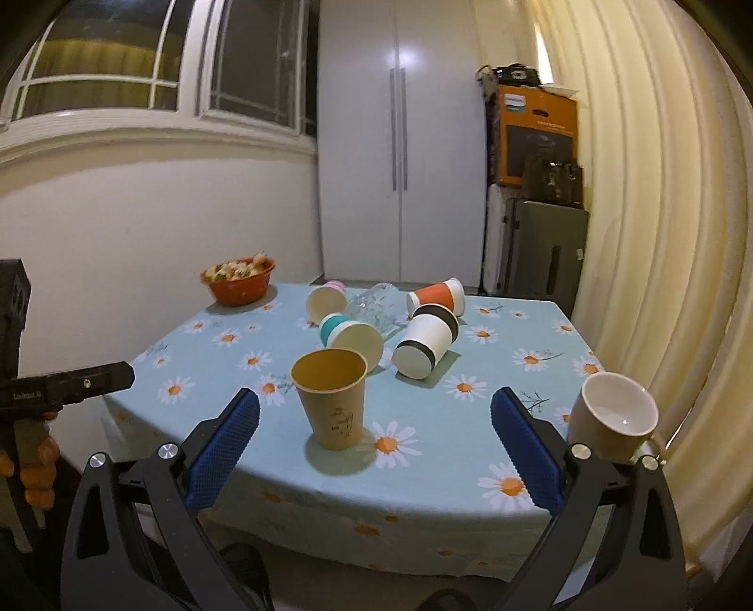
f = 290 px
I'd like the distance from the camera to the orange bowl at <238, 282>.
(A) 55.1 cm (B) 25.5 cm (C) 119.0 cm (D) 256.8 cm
(A) 55.1 cm
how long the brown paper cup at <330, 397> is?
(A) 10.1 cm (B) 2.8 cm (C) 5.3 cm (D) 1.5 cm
(A) 10.1 cm
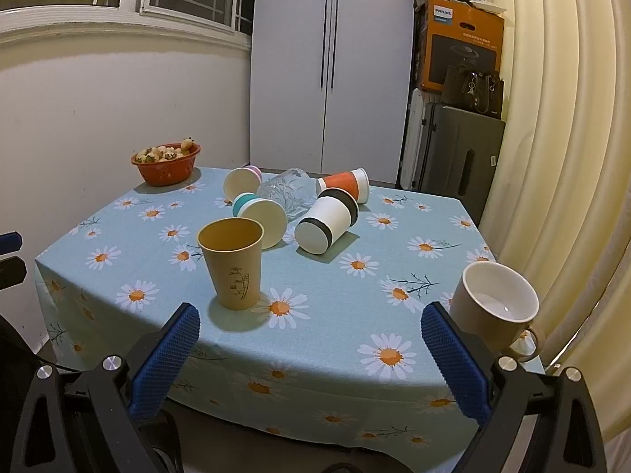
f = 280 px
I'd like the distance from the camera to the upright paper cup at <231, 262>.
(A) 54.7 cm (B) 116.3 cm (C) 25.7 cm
(C) 25.7 cm
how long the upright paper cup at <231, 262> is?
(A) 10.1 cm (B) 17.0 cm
(A) 10.1 cm
